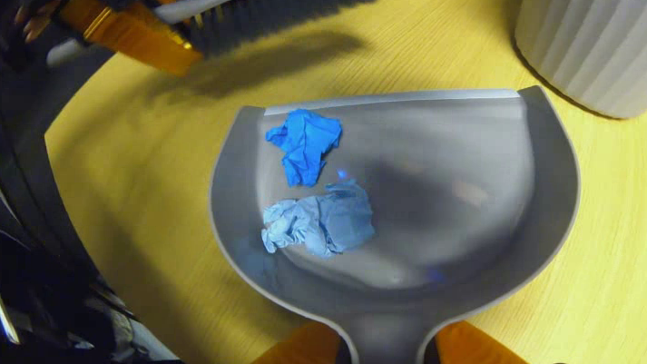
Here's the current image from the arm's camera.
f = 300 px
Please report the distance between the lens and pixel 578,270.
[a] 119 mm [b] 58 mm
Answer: a
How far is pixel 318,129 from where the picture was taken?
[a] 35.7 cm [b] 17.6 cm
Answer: b
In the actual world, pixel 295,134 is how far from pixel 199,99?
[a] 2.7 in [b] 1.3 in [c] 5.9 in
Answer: c
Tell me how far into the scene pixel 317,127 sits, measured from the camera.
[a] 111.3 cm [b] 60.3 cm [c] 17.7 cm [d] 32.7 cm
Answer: c
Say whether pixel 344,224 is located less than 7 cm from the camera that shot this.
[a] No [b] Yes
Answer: a
